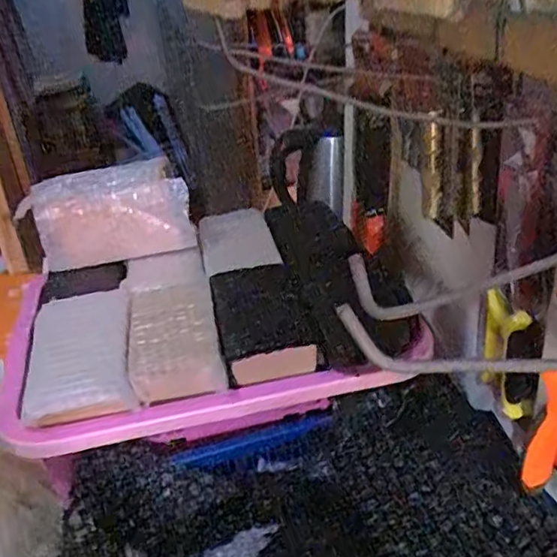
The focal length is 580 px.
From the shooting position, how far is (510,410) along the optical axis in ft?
1.504

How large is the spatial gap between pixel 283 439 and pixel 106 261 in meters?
0.295

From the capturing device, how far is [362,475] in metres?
0.497

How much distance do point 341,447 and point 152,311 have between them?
0.220 metres

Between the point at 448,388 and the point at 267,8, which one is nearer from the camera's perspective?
the point at 267,8

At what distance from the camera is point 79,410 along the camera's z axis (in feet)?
1.598

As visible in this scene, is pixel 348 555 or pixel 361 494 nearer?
pixel 348 555

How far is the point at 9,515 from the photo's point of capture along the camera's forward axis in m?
0.810

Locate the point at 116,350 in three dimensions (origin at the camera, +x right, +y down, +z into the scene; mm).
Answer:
(-147, 65, 529)

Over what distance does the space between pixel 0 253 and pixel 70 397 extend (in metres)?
1.477

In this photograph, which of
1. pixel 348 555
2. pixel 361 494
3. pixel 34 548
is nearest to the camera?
pixel 348 555

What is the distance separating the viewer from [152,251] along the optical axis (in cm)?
66.1

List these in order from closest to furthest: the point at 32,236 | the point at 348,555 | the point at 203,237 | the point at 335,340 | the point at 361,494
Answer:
the point at 348,555 → the point at 361,494 → the point at 335,340 → the point at 203,237 → the point at 32,236

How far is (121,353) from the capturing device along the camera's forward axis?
525 mm

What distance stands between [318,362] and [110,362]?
0.609 feet

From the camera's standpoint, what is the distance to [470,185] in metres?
0.496

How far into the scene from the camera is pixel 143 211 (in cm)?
63.3

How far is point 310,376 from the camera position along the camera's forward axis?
533mm

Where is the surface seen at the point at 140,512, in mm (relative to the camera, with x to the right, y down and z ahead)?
(-118, 200, 498)

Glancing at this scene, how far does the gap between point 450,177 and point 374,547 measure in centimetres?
30.1

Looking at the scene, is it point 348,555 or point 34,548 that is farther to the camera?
point 34,548

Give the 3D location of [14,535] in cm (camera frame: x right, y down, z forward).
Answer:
(-37.0, 36.1, 81.8)

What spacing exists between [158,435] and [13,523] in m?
0.442
